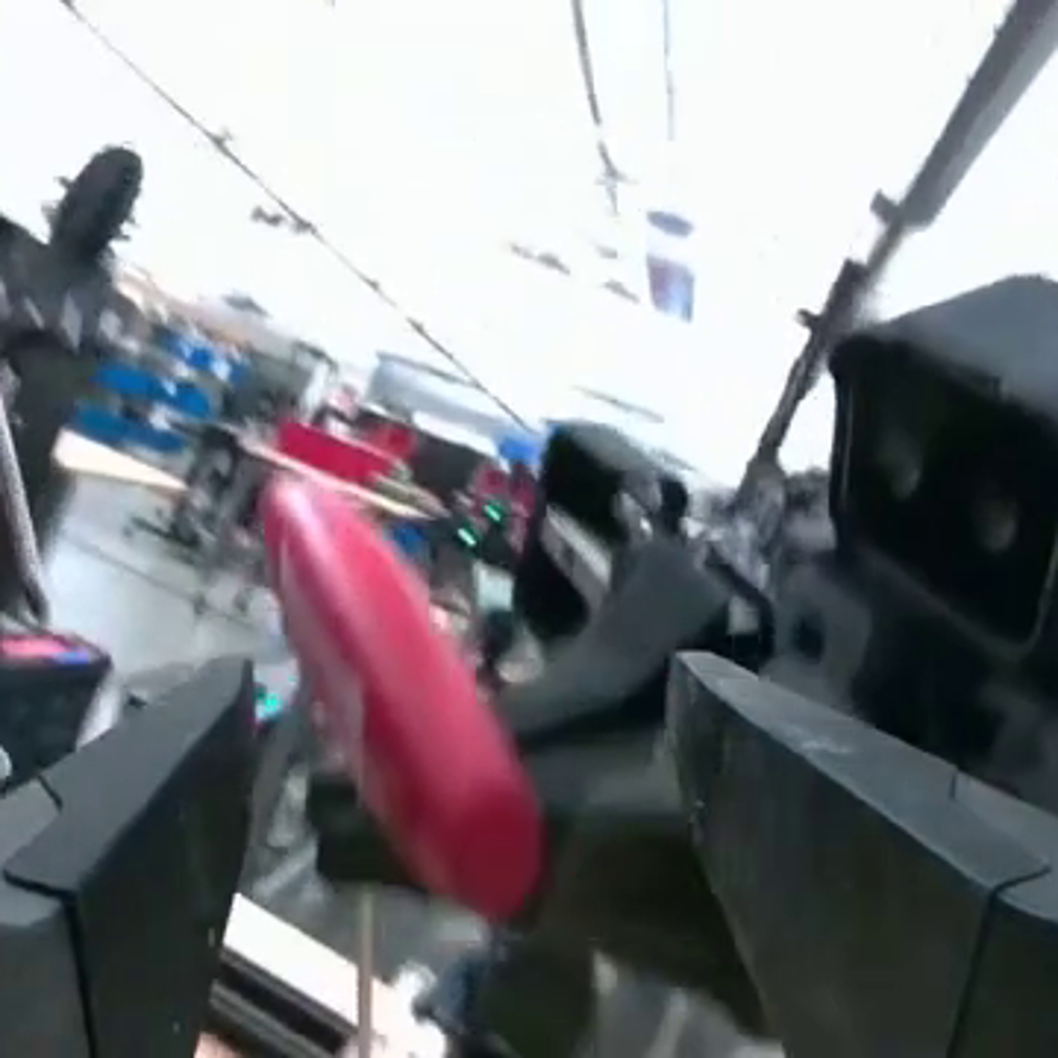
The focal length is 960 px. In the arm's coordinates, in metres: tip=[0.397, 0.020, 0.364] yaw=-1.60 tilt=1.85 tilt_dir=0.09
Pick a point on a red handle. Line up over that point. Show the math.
Red handle: at (383, 692)
Spot straight below the gripper: (447, 770)
Gap right in the image ≈ -0.010 m
Gap up in the image ≈ 0.006 m
Image right, in the arm's axes = (cos(yaw), sin(yaw)) = (cos(-1.60), sin(-1.60)) = (-0.029, -1.000)
Image up, in the arm's axes = (-sin(yaw), cos(yaw)) = (1.000, -0.029)
Move = gap right × image right + gap up × image up = -0.010 × (-0.029, -1.000) + 0.006 × (1.000, -0.029) = (0.006, 0.010) m
Goal = tip + move = (0.397, 0.020) + (0.006, 0.010) = (0.403, 0.030) m
Length of the move = √(0.006² + 0.010²) = 0.012 m
Lined up before moving (within 0.02 m)? 0.012 < 0.02, so yes
